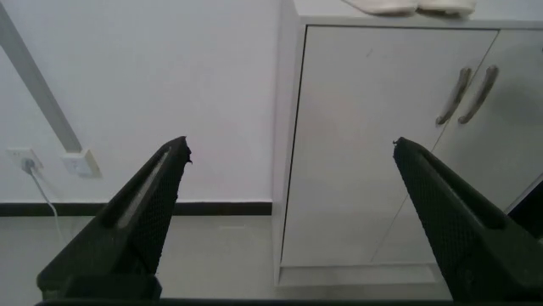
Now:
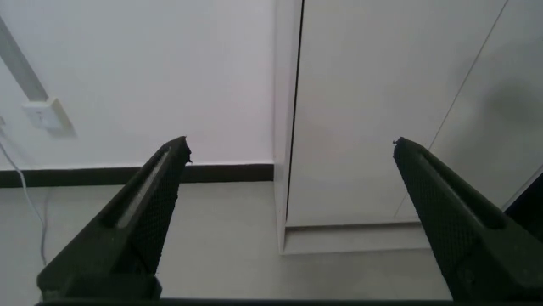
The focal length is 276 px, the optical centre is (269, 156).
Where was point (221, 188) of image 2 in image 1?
[225, 221]
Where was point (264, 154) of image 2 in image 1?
[262, 193]
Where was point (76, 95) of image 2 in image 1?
[106, 148]
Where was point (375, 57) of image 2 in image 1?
[351, 165]
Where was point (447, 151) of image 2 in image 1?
[410, 220]
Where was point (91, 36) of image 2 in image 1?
[122, 106]
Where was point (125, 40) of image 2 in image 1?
[151, 109]
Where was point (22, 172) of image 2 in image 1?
[53, 205]
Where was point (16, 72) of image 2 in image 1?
[59, 132]
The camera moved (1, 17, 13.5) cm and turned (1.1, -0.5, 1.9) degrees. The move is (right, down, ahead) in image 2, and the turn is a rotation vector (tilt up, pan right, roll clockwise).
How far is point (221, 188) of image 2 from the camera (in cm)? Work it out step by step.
Same point in image 1: (225, 221)
Lens distortion: small
With the camera's turn undone = (225, 221) rotated by (-1.1, 0.5, -1.9) degrees = (230, 228)
Shift in y = 228 - 188 = 40 px
Pixels from centre = 228 - 156 = 72 px
Depth = (focal length × move down - pixels from centre × move ahead) / shift = (276 × 17 - 72 × 13.5) / 40 = (4692 - 972) / 40 = 3720 / 40 = 93.0 cm
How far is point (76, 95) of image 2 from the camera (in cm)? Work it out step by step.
Same point in image 1: (106, 148)
Lens distortion: small
With the camera's turn undone = (106, 148) rotated by (-1.1, 0.5, -1.9) degrees = (109, 159)
Shift in y = 159 - 95 = 64 px
Pixels from centre = 159 - 156 = 3 px
Depth = (focal length × move down - pixels from centre × move ahead) / shift = (276 × 17 - 3 × 13.5) / 64 = (4692 - 40.5) / 64 = 4651.5 / 64 = 72.7 cm
